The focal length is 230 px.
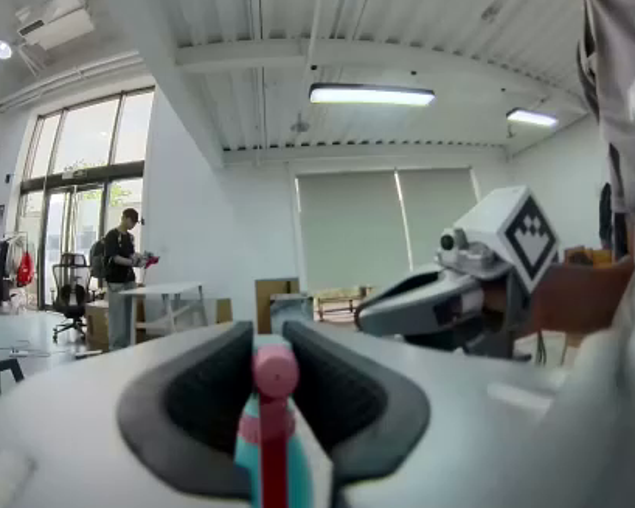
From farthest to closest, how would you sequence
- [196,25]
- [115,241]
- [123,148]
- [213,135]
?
1. [123,148]
2. [213,135]
3. [115,241]
4. [196,25]

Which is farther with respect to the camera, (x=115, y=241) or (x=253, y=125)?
(x=253, y=125)

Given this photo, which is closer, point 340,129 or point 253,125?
point 253,125

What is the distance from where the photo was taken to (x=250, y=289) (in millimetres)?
3272

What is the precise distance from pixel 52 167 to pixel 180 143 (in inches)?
124.22

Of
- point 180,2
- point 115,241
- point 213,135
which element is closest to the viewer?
point 180,2

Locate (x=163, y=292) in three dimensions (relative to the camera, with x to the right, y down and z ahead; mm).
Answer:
(-1307, 392, 1786)

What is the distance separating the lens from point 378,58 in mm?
1546

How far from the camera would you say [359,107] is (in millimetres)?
2547

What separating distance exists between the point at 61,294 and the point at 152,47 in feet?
10.057

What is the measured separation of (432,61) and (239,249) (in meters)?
3.170

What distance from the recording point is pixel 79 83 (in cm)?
237.9

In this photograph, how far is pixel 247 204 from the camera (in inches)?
128.33

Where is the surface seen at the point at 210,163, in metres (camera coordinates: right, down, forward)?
(-1.499, -1.263, 2.914)

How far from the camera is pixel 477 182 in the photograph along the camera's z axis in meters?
4.372

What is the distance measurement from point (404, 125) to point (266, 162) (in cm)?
215.4

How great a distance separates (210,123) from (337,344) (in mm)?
2859

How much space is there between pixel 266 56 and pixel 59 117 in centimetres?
544.2

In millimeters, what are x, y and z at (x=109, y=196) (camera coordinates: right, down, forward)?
(-3550, -862, 2959)

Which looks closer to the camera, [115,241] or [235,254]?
[115,241]

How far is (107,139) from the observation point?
9.568ft

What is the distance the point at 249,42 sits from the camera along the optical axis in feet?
4.187

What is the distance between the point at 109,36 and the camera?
2.026 m
